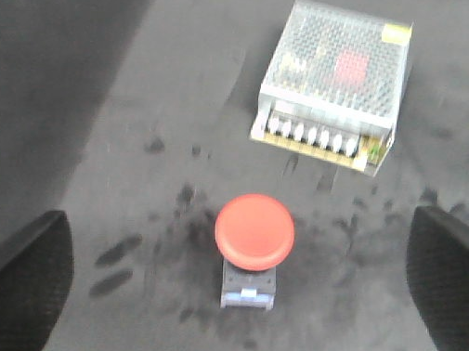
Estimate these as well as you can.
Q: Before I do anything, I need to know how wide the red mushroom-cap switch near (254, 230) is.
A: 3.8 cm.
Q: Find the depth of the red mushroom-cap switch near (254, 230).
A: 22.5 cm.
